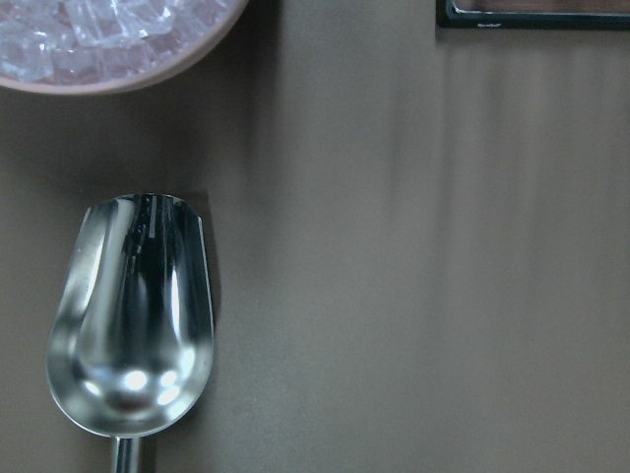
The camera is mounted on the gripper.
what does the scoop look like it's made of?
It looks like shiny, polished metal.

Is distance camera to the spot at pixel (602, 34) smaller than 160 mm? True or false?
False

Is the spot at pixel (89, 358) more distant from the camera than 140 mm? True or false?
True

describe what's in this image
A shiny metal scoop lies on a grey-brown surface below a pale round container of clear ice-like chunks, with part of a dark-framed object at the top right.

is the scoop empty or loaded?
The scoop is empty.

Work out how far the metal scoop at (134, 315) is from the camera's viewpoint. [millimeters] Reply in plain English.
The camera sees the metal scoop at (134, 315) at a depth of 285 mm.

